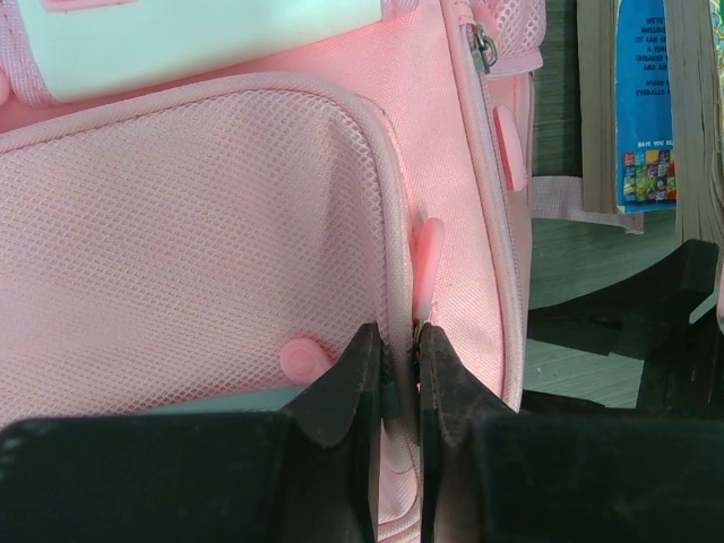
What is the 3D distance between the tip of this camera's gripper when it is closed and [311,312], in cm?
2.6

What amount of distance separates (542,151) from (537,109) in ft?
0.080

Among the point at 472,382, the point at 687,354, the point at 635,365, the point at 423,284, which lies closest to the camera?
the point at 472,382

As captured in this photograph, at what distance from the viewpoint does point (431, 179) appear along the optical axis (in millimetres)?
146

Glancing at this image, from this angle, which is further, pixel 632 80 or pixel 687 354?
pixel 632 80

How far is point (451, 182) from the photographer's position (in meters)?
0.145

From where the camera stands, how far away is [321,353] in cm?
15.4

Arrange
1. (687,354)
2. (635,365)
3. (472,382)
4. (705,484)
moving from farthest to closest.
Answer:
(635,365), (687,354), (472,382), (705,484)

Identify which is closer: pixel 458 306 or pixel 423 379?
pixel 423 379

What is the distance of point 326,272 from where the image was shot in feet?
0.484

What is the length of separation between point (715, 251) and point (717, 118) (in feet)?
0.319

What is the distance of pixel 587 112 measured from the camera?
10.22 inches

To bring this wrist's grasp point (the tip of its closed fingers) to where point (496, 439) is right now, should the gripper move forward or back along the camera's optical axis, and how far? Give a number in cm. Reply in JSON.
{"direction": "back", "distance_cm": 11.6}

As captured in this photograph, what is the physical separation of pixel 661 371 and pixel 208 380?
182mm

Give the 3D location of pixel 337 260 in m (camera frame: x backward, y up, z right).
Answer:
(-0.146, 0.003, -0.007)

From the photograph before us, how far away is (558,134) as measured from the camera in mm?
283

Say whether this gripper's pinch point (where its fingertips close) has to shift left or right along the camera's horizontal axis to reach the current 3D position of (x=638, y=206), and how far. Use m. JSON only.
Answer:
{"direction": "right", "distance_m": 0.141}

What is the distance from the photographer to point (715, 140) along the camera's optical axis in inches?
8.93

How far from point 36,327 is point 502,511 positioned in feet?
0.548

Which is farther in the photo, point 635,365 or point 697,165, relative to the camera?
point 635,365

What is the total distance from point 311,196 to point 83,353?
0.087 meters

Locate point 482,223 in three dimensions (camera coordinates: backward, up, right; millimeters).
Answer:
(-144, 14, 36)

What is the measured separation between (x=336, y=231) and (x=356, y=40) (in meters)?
0.058

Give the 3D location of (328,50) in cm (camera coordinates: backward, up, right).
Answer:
(-14.6, 6.6, -1.0)

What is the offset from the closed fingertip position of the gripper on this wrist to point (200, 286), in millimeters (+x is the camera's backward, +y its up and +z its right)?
(-7, 14, -60)

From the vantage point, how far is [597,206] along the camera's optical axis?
26.3 cm

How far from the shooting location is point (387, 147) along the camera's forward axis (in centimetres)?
13.3
